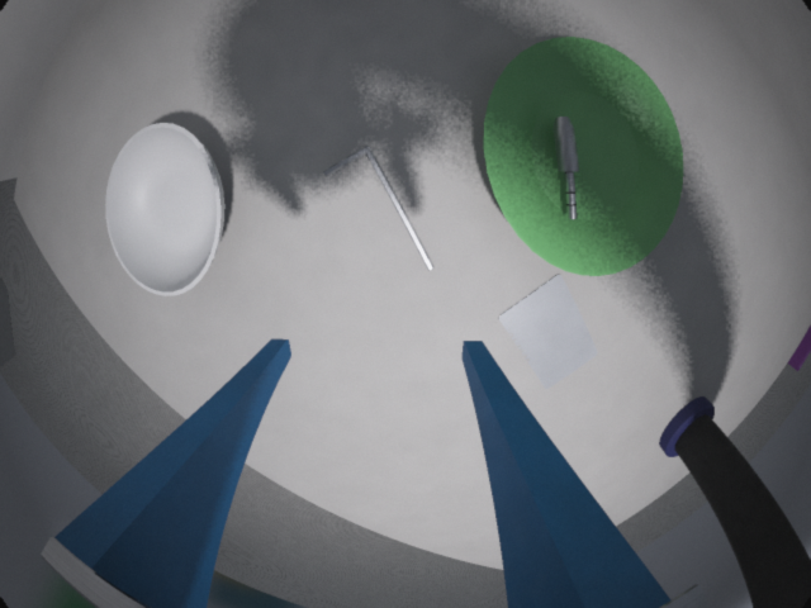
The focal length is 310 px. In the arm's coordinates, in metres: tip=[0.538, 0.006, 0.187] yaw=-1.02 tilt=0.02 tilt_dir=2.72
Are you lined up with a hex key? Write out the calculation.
Hex key: pixel (389, 193)
Spot straight below the gripper: (390, 264)
Offset right in the image ≈ 0.001 m
Offset up in the image ≈ 0.045 m
Image right, in the arm's axes = (cos(yaw), sin(yaw)) = (cos(-1.02), sin(-1.02)) = (0.523, -0.852)
Image up, in the arm's axes = (-sin(yaw), cos(yaw)) = (0.852, 0.523)
Move = offset right × image right + offset up × image up = 0.001 × (0.523, -0.852) + 0.045 × (0.852, 0.523) = (0.039, 0.023) m
Goal = tip + move = (0.538, 0.006) + (0.039, 0.023) = (0.577, 0.029) m
Distance to move = √(0.039² + 0.023²) = 0.045 m
Lined up (within 0.02 m)? 0.045 ≥ 0.02, so no
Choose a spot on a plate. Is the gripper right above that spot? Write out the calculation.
Plate: pixel (610, 147)
Spot straight below the gripper: (390, 264)
Offset right in the image ≈ 0.145 m
Offset up in the image ≈ 0.088 m
Image right, in the arm's axes = (cos(yaw), sin(yaw)) = (cos(-1.02), sin(-1.02)) = (0.523, -0.852)
Image up, in the arm's axes = (-sin(yaw), cos(yaw)) = (0.852, 0.523)
Move = offset right × image right + offset up × image up = 0.145 × (0.523, -0.852) + 0.088 × (0.852, 0.523) = (0.151, -0.078) m
Goal = tip + move = (0.538, 0.006) + (0.151, -0.078) = (0.689, -0.072) m
Distance to move = √(0.151² + (-0.078)²) = 0.170 m
Lined up (within 0.02 m)? 0.170 ≥ 0.02, so no
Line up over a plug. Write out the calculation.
Plug: pixel (567, 160)
Spot straight below the gripper: (390, 264)
Offset right in the image ≈ 0.103 m
Offset up in the image ≈ 0.072 m
Image right, in the arm's axes = (cos(yaw), sin(yaw)) = (cos(-1.02), sin(-1.02)) = (0.523, -0.852)
Image up, in the arm's axes = (-sin(yaw), cos(yaw)) = (0.852, 0.523)
Move = offset right × image right + offset up × image up = 0.103 × (0.523, -0.852) + 0.072 × (0.852, 0.523) = (0.115, -0.050) m
Goal = tip + move = (0.538, 0.006) + (0.115, -0.050) = (0.653, -0.044) m
Distance to move = √(0.115² + (-0.050)²) = 0.125 m
Already lined up (within 0.02 m)? 0.125 ≥ 0.02, so no
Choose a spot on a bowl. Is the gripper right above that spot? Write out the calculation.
Bowl: pixel (165, 209)
Spot straight below the gripper: (390, 264)
Offset right in the image ≈ -0.167 m
Offset up in the image ≈ 0.050 m
Image right, in the arm's axes = (cos(yaw), sin(yaw)) = (cos(-1.02), sin(-1.02)) = (0.523, -0.852)
Image up, in the arm's axes = (-sin(yaw), cos(yaw)) = (0.852, 0.523)
Move = offset right × image right + offset up × image up = -0.167 × (0.523, -0.852) + 0.050 × (0.852, 0.523) = (-0.045, 0.168) m
Goal = tip + move = (0.538, 0.006) + (-0.045, 0.168) = (0.493, 0.174) m
Distance to move = √((-0.045)² + 0.168²) = 0.174 m
Lined up (within 0.02 m)? 0.174 ≥ 0.02, so no
